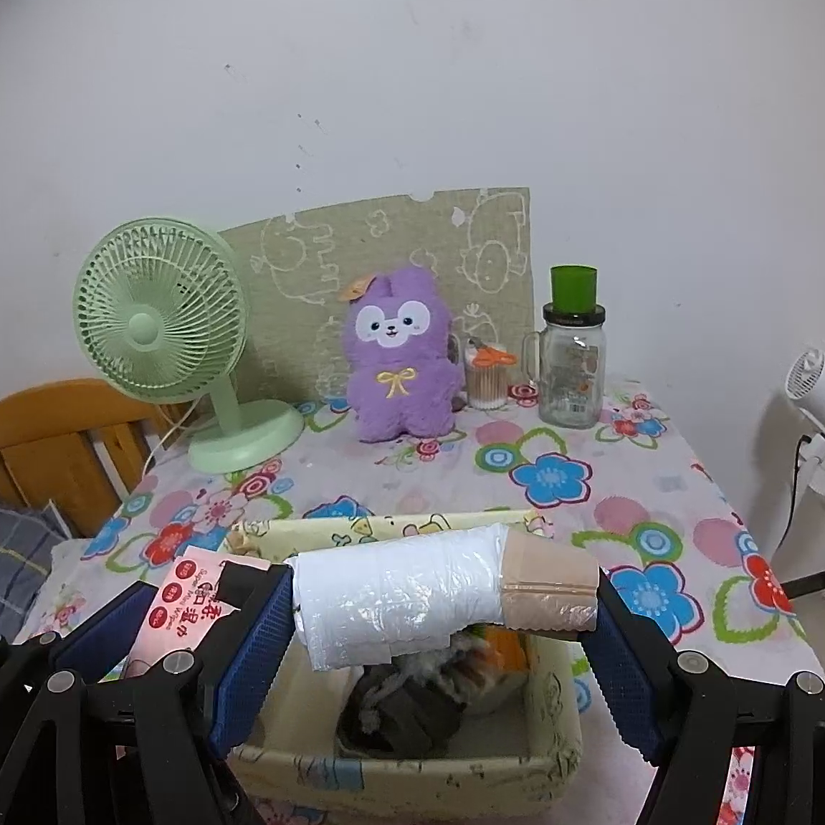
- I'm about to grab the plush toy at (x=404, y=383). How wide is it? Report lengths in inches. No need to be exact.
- Something like 5 in.
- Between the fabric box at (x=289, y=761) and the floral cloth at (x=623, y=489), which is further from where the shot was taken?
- Looks like the floral cloth.
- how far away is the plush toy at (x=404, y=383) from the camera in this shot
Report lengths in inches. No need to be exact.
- 20 in from the camera.
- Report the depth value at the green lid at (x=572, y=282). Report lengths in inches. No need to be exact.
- It's roughly 17 in from the lens.
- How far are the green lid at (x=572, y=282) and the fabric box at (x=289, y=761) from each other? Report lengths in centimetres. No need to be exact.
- It comes to 47 cm.
